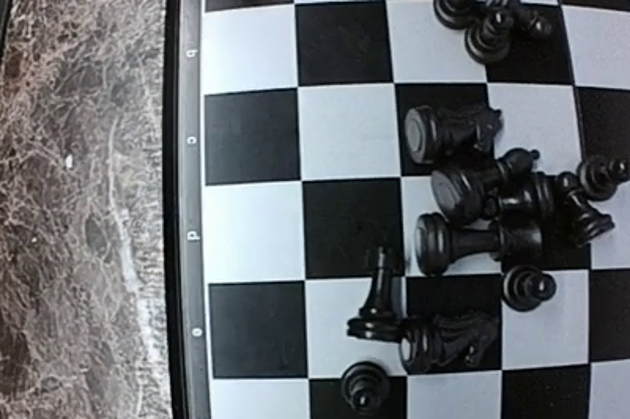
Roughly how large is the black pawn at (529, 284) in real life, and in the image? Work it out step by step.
Real size ≈ 1.4 cm
Edges: (529, 266), (529, 311)
Size in the image = 311 − 266 = 45 px
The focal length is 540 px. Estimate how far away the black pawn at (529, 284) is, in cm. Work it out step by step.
Depth = focal length × real size / size in the image = 540 × 1.4 / 45 = 16.8 cm
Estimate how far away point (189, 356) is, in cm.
17.4
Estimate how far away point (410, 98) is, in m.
0.17
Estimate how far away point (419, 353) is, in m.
0.15
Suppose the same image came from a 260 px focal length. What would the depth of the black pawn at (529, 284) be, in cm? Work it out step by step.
Depth = focal length × real size / size in the image = 260 × 1.4 / 45 = 8.1 cm
